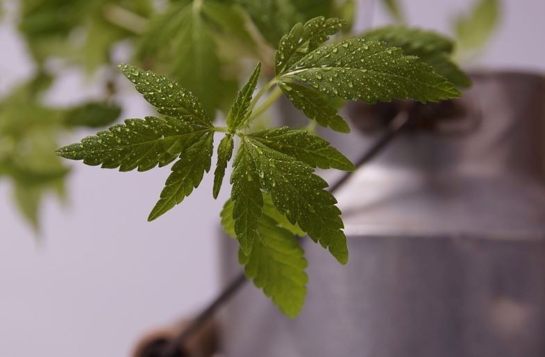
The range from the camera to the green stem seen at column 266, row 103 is 365 millimetres.
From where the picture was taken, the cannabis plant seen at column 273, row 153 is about 315 millimetres away.
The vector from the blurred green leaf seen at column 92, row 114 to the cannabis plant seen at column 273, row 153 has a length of 240 millimetres.
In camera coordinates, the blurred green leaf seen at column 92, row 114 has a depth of 530 millimetres.
